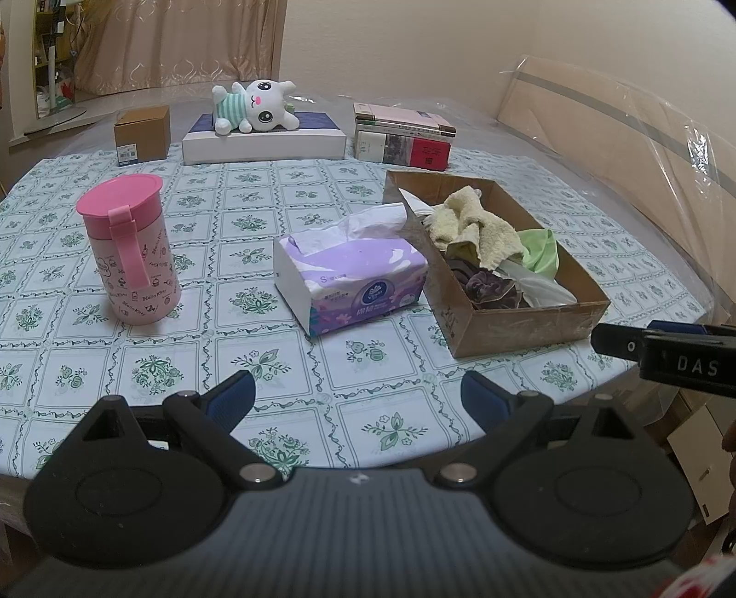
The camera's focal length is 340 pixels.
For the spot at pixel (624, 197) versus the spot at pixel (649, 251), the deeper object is the spot at pixel (624, 197).
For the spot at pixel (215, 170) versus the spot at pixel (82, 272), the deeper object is the spot at pixel (215, 170).
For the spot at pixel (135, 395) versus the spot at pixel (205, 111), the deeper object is the spot at pixel (205, 111).
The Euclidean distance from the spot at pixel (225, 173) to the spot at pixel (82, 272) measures 350 mm.
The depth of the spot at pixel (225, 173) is 609 mm.
